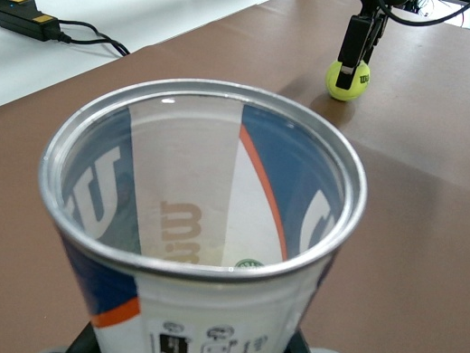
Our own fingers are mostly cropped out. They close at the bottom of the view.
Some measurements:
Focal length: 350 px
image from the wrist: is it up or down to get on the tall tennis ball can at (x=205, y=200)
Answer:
Up.
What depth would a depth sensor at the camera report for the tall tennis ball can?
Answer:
Around 15.6 centimeters.
